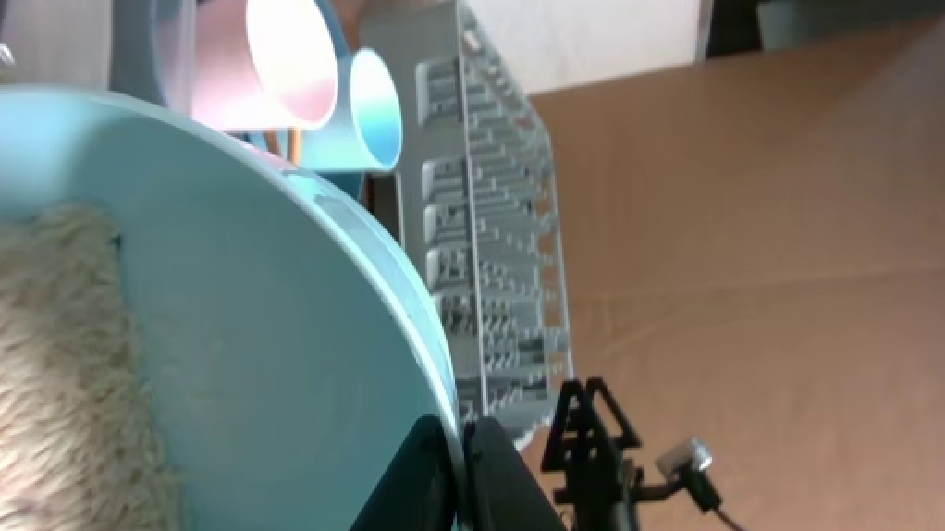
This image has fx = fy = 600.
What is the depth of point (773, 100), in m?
1.056
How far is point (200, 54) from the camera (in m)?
0.279
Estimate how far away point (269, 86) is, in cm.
29.6
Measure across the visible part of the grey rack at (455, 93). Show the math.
Physical size ≈ 50.7 cm
Edges: (438, 5), (524, 443)
Size in the image = √((524 − 438)² + (443 − 5)²) = 446 px
